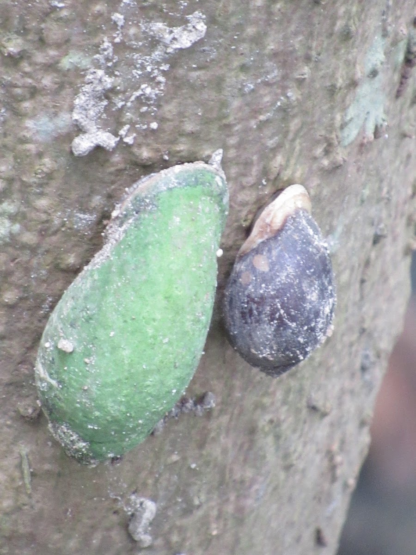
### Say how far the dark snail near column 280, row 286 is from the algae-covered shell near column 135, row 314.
1.7 cm

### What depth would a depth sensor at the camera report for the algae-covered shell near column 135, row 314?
9.8 cm

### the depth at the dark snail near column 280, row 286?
10.6 cm

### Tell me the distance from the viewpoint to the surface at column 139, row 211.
10.0 cm

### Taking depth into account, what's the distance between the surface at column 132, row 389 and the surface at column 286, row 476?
4.2 cm

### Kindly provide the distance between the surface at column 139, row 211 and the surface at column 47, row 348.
1.6 cm

